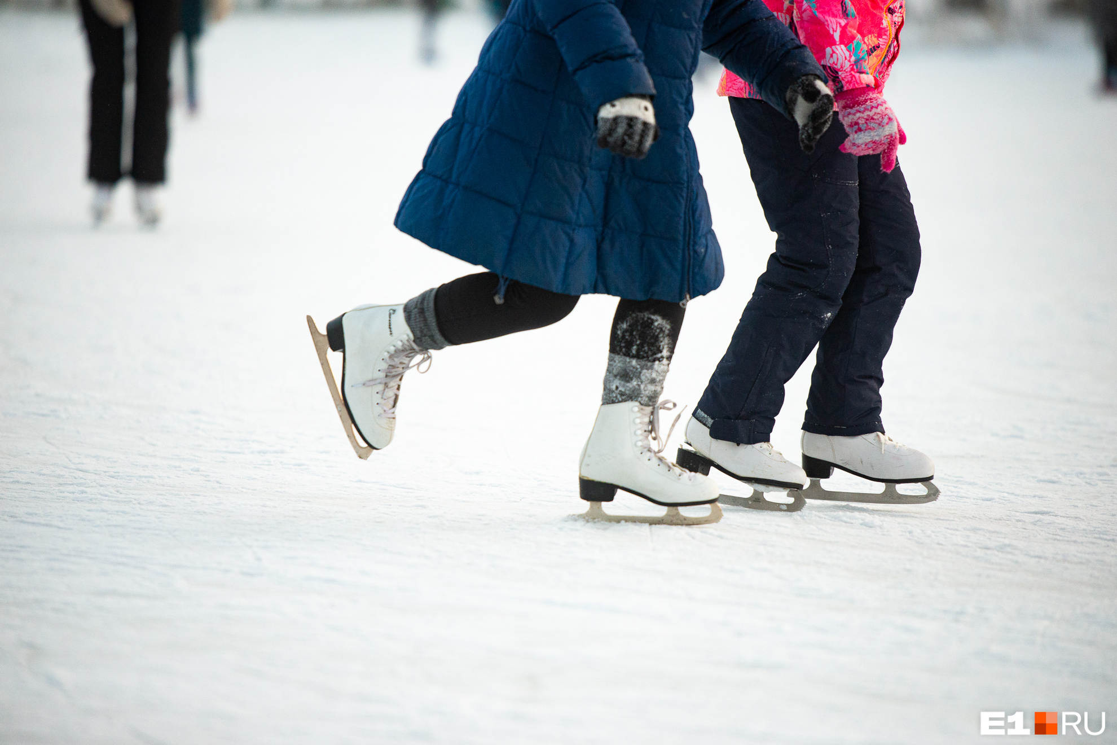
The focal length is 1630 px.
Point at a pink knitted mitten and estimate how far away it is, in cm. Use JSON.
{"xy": [869, 125], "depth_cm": 297.4}
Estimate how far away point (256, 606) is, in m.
2.559
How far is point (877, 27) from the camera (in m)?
3.021
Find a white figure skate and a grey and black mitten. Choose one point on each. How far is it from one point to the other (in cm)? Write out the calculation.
White figure skate: at (369, 370), depth ≈ 304.7 cm
Grey and black mitten: at (810, 109), depth ≈ 286.1 cm
Offset in the image plane ≈ 91.8 cm
Depth offset = 304.7 − 286.1 = 18.6 cm
Distance = √(offset in the image plane² + depth offset²) = √(91.8² + 18.6²) = 93.7 cm
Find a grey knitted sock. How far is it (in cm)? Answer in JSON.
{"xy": [633, 380], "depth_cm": 293.9}
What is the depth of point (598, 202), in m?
2.836
